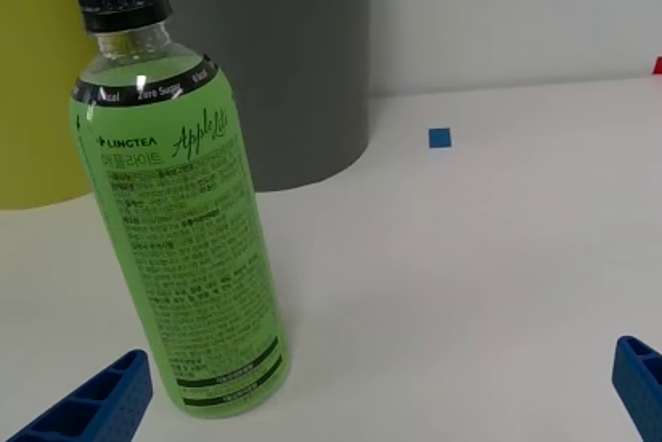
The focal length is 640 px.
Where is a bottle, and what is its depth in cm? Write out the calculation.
Location: (174, 195)
Edge pixels: (99, 207), (247, 164)
Span in the image = √((247 - 99)² + (207 - 164)²) = 154 px
True span ≈ 6.0 cm
Depth = focal length · true span / span in the image = 640 · 6.0 / 154 = 24.9 cm
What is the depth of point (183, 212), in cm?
24.4
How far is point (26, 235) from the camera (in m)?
0.462
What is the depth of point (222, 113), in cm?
24.3
